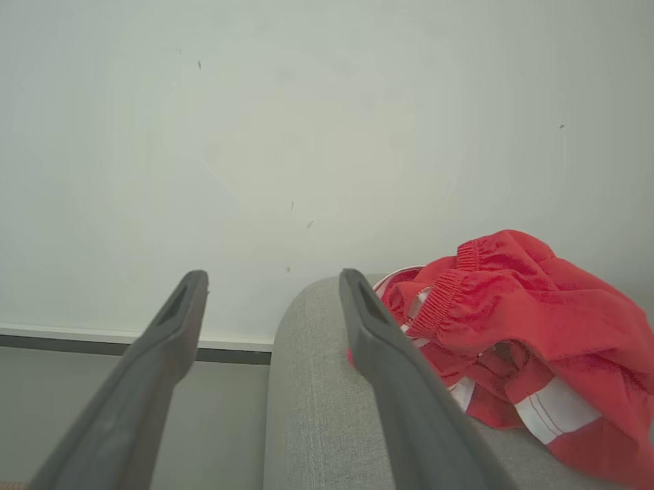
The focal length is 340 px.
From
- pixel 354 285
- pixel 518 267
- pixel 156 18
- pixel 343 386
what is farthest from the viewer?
pixel 156 18

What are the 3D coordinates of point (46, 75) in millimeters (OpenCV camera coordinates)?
(-417, -258, 451)

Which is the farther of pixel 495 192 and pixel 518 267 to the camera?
pixel 495 192

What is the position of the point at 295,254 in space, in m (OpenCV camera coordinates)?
(-0.059, 0.018, 0.606)

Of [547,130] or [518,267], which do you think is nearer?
[518,267]

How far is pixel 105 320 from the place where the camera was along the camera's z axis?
2.083ft

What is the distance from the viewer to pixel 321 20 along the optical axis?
0.46 m

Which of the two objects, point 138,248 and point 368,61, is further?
point 138,248

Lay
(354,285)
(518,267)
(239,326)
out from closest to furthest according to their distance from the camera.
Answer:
1. (354,285)
2. (518,267)
3. (239,326)

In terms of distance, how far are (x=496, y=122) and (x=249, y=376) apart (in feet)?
2.13

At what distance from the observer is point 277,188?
55.3 centimetres

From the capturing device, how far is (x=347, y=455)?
0.807ft

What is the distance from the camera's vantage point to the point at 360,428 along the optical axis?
10.33 inches

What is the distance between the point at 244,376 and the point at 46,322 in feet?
1.48

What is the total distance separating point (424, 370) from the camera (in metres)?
0.07

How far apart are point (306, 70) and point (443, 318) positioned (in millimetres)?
405

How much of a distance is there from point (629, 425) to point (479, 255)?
0.14 metres

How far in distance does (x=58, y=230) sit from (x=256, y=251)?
0.37 metres

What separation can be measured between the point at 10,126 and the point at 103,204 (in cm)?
18.3

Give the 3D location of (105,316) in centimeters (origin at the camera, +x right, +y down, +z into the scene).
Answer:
(-46.3, 14.8, 63.0)

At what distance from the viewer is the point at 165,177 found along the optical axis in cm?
52.9

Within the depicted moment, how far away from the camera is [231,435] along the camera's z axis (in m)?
0.57

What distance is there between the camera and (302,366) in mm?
346
